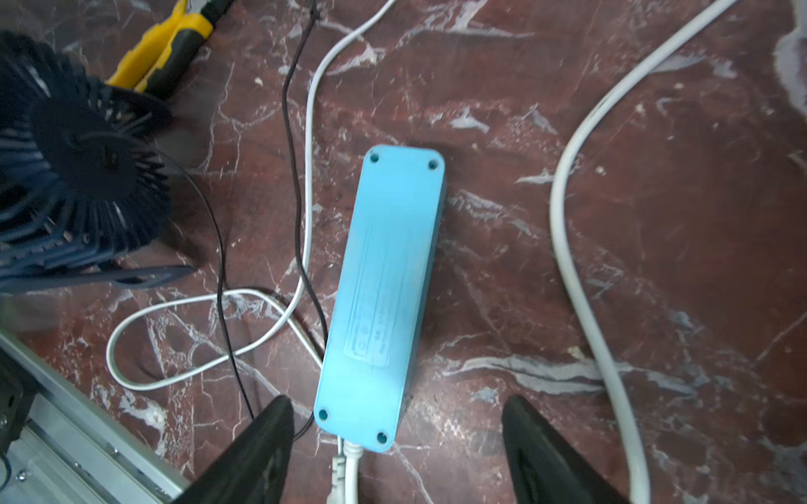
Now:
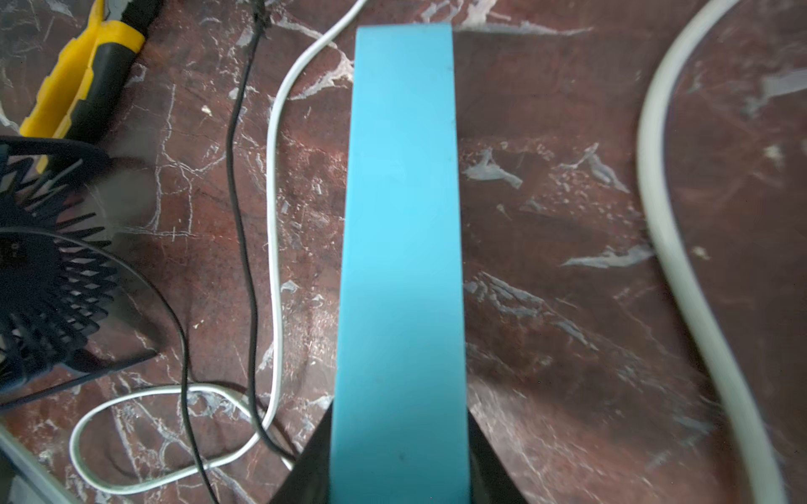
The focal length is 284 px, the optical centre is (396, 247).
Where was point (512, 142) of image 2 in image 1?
[483, 103]
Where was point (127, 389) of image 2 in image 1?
[163, 301]
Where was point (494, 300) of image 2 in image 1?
[469, 209]
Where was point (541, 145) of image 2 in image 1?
[502, 104]
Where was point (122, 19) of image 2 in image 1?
[201, 13]
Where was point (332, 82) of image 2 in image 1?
[358, 63]
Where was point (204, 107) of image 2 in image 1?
[257, 79]
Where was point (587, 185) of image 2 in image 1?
[531, 130]
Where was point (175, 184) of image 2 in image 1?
[226, 135]
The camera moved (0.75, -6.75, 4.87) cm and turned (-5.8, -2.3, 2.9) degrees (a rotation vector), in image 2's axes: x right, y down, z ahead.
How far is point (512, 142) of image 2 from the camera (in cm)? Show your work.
Same point in image 1: (483, 103)
Lens distortion: small, but non-square pixels can throw off triangulation
Estimated depth ~ 12.9 cm
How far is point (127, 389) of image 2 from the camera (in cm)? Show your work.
Same point in image 1: (163, 301)
Lens distortion: small, but non-square pixels can throw off triangulation
Estimated depth ~ 20.5 cm
